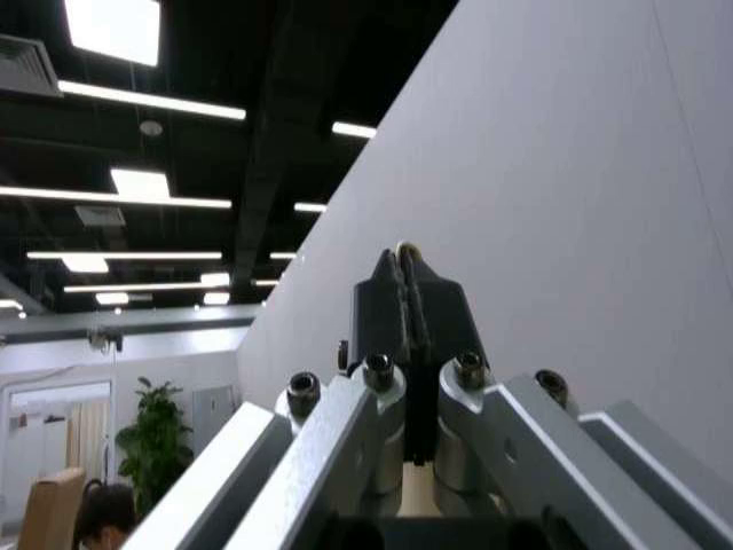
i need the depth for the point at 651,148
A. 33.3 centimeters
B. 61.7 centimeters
B
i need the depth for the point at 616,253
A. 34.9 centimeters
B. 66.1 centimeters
B
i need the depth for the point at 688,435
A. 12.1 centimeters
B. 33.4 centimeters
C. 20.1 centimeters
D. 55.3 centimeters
D
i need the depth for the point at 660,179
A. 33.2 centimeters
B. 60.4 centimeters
B
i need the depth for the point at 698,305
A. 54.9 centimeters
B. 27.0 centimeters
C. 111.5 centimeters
A
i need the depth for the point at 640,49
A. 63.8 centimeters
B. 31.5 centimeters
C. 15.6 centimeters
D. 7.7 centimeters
A
